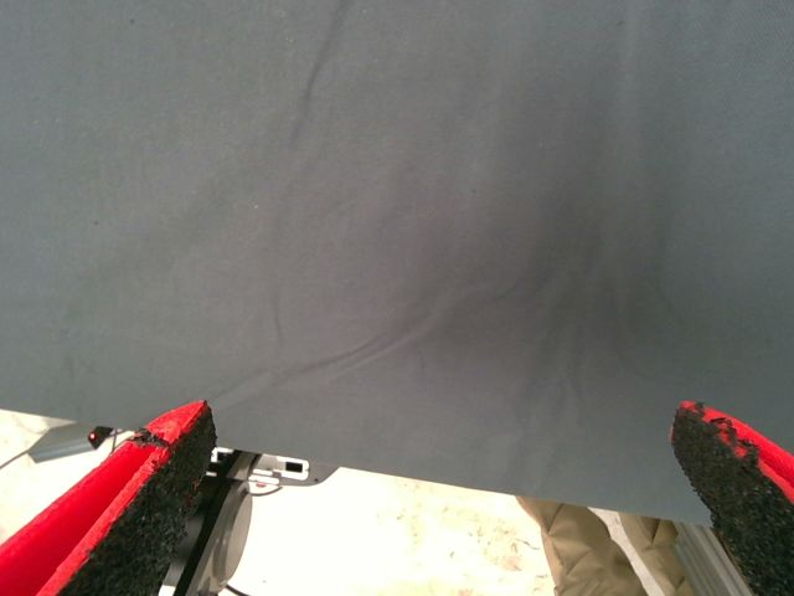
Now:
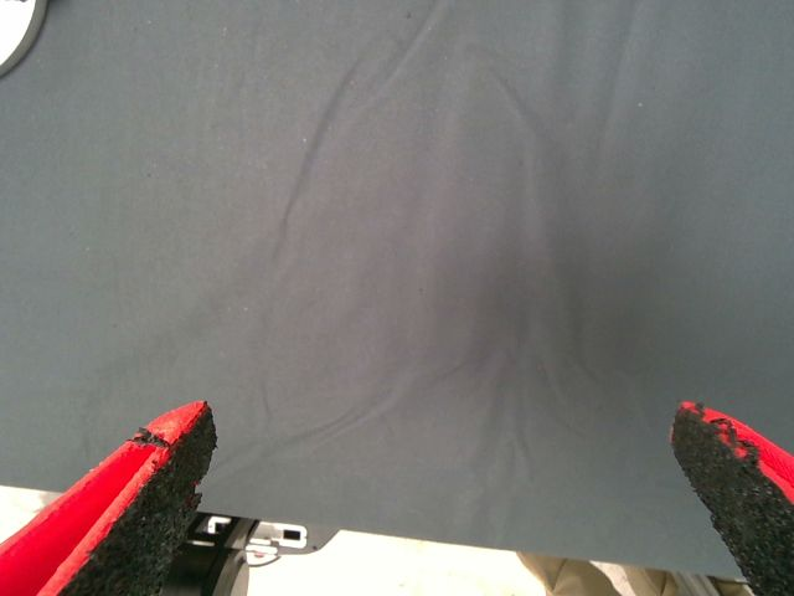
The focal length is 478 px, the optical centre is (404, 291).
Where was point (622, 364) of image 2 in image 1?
[707, 295]
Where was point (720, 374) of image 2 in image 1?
out of view
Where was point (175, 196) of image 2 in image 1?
[167, 53]
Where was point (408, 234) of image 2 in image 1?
[464, 116]
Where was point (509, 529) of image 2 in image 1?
[548, 477]
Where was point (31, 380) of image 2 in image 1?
[0, 285]
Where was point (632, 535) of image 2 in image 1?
[685, 490]
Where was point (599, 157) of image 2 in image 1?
[726, 18]
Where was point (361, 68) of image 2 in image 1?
out of view
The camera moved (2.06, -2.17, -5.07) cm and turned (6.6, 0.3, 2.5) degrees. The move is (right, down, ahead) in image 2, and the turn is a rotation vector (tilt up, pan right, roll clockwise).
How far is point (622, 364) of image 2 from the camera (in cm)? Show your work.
Same point in image 1: (707, 295)
Lens distortion: small
Without the rotation = (707, 295) rotated by (-6.6, -0.3, -2.5) degrees = (706, 337)
Disparity in x = 706 − 622 = 84 px
Pixels from centre = 706 − 404 = 302 px
Depth = (focal length × move right − pixels from centre × move ahead) / disparity = (478 × 2.06 − 302 × (-5.07)) / 84 = (984.68 − (-1531.14)) / 84 = 2515.82 / 84 = 30.0 cm
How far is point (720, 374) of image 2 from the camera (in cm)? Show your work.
Same point in image 1: out of view, so can't triangulate
Depth by eye ≈ 29.1 cm
